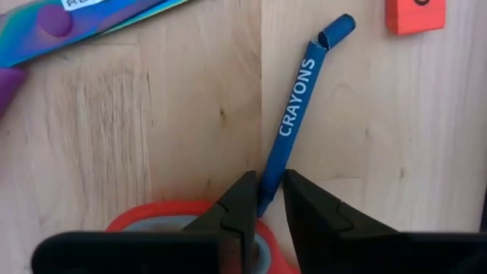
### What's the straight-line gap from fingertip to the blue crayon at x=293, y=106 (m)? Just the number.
0.038

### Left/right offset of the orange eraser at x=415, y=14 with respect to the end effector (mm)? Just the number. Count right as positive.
49

